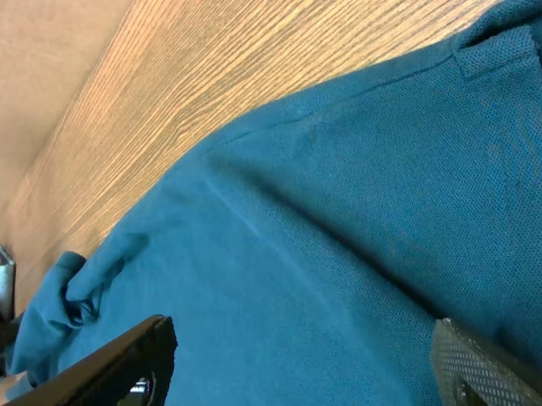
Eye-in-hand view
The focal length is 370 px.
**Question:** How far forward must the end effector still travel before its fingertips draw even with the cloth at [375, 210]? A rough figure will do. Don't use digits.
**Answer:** Eight centimetres

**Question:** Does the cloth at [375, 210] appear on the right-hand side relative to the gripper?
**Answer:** Yes

